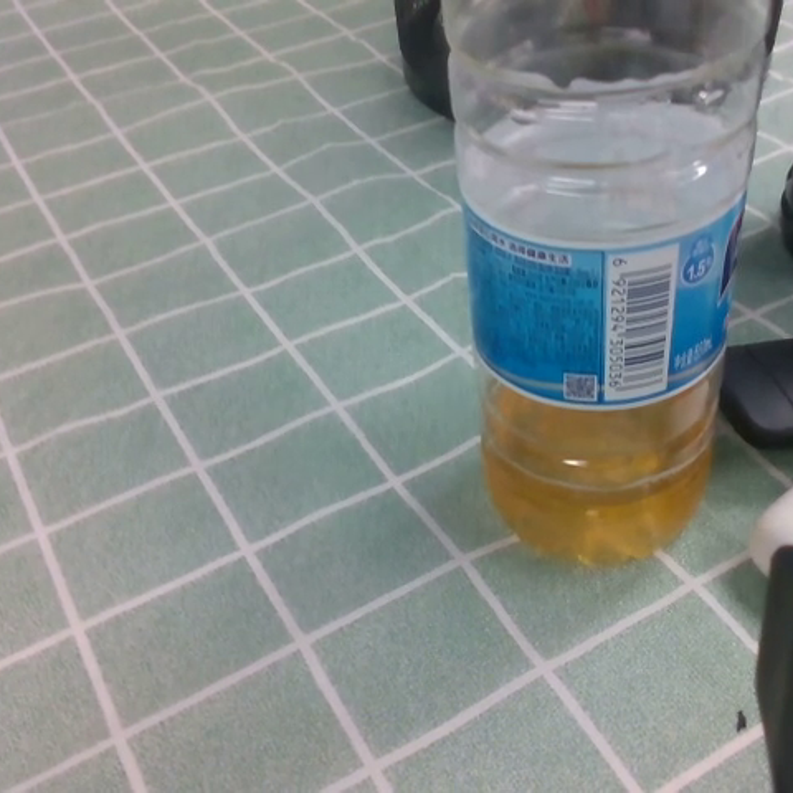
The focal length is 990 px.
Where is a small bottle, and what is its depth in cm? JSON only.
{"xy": [605, 114], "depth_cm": 18.5}
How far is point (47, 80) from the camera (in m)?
0.54
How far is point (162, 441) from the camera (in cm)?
32.2
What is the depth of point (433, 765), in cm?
23.2
